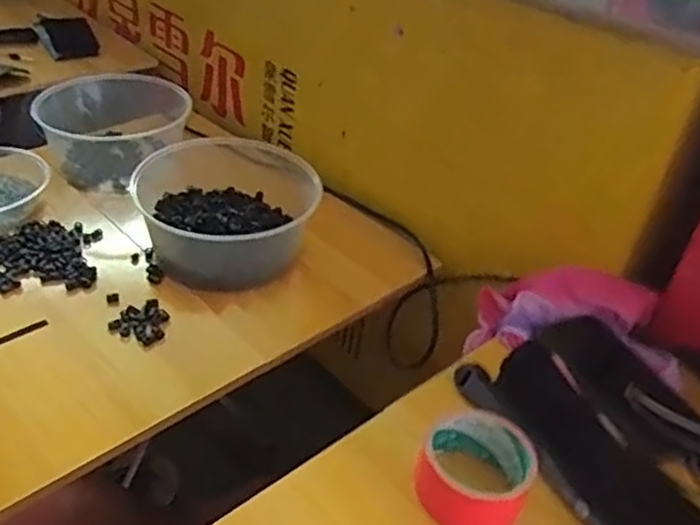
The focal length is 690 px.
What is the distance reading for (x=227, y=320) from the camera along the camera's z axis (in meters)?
0.896

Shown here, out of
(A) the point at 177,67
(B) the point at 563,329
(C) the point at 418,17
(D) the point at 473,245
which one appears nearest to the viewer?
(B) the point at 563,329

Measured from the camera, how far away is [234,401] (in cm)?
114.8

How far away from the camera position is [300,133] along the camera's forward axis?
1113 millimetres

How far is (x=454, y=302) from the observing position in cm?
96.8

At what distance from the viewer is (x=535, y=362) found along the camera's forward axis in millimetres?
669

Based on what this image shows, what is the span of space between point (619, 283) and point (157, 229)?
527 mm

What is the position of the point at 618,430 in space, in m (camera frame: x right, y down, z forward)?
(0.236, 0.150, 0.652)

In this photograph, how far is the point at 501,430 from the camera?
593 mm

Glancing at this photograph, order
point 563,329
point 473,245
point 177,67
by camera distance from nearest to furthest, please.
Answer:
point 563,329 → point 473,245 → point 177,67

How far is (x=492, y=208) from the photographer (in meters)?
1.016

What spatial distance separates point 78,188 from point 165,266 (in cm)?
27.5

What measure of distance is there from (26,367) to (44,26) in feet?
3.126

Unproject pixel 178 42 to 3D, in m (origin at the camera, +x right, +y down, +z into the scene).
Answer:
(-0.350, -0.447, 1.369)

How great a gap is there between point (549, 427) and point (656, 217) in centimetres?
27.3

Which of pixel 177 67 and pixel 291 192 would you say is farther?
pixel 177 67

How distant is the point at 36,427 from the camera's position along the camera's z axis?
732 mm

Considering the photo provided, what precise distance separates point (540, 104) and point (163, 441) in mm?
770

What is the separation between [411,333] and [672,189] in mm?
333

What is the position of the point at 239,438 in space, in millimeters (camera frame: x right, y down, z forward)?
(-189, 296, 1154)

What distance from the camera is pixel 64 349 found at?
759 mm

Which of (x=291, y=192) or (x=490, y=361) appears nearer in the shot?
(x=490, y=361)

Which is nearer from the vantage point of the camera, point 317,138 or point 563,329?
point 563,329
